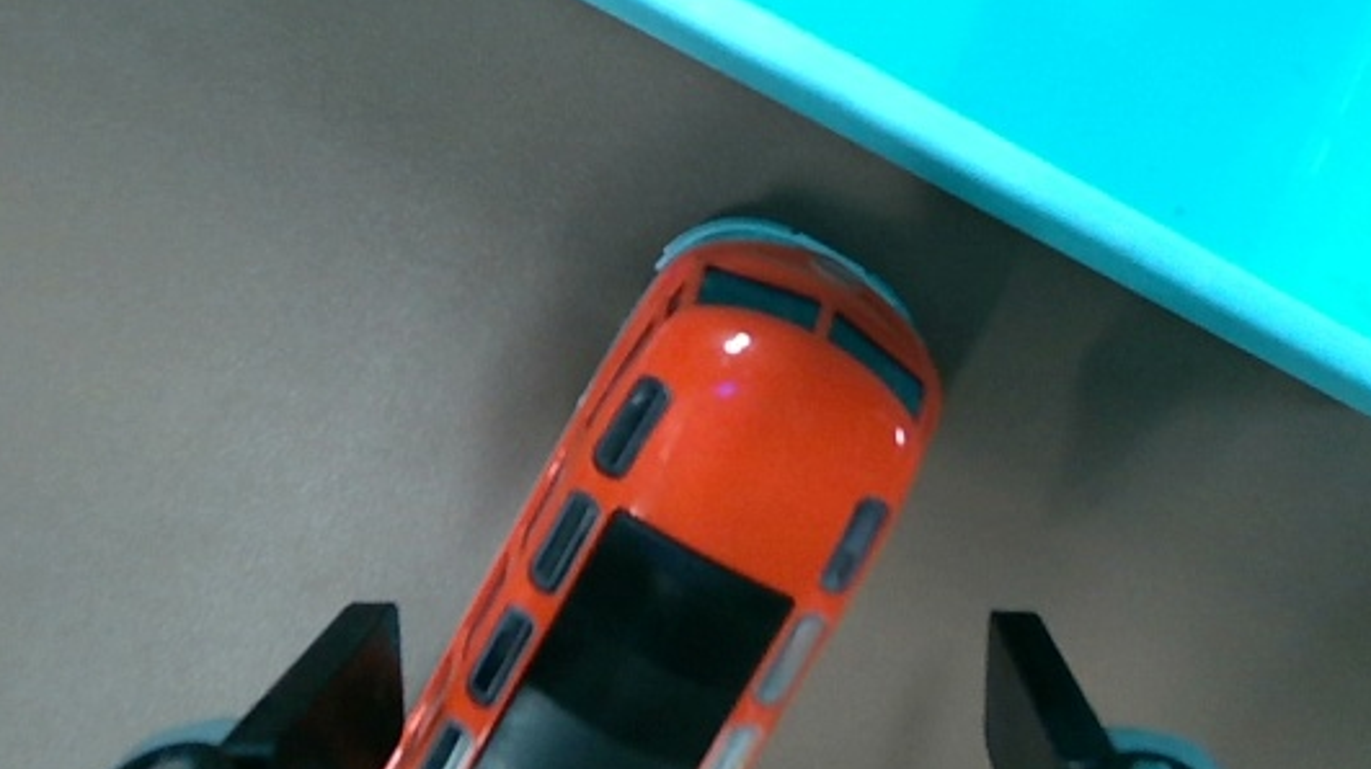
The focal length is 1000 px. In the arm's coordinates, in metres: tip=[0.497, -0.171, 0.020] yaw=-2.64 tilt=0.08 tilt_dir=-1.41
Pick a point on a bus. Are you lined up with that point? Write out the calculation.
Bus: pixel (672, 618)
Going straight down, the gripper lands at: (701, 633)
Offset right in the picture ≈ -0.002 m
Offset up in the picture ≈ 0.015 m
Picture right, in the arm's axes = (cos(yaw), sin(yaw)) = (cos(-2.64), sin(-2.64)) = (-0.877, -0.481)
Picture up, in the arm's axes = (-sin(yaw), cos(yaw)) = (0.481, -0.877)
Move = offset right · picture right + offset up · picture up = -0.002 · (-0.877, -0.481) + 0.015 · (0.481, -0.877) = (0.009, -0.012) m
New position = tip + move = (0.497, -0.171) + (0.009, -0.012) = (0.506, -0.183) m
Length of the move = √(0.009² + (-0.012)²) = 0.015 m
Lined up (within 0.02 m)? 0.015 < 0.02, so yes
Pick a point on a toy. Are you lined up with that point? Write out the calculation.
Toy: pixel (693, 741)
Going straight down, the gripper lands at: (701, 633)
Offset right in the picture ≈ 0.000 m
Offset up in the picture ≈ -0.004 m
Picture right, in the arm's axes = (cos(yaw), sin(yaw)) = (cos(-2.64), sin(-2.64)) = (-0.877, -0.481)
Picture up, in the arm's axes = (-sin(yaw), cos(yaw)) = (0.481, -0.877)
Move = offset right · picture right + offset up · picture up = 0.000 · (-0.877, -0.481) + (-0.004) · (0.481, -0.877) = (-0.002, 0.004) m
New position = tip + move = (0.497, -0.171) + (-0.002, 0.004) = (0.495, -0.167) m
Length of the move = √((-0.002)² + 0.004²) = 0.004 m
Lined up (within 0.02 m)? 0.004 < 0.02, so yes
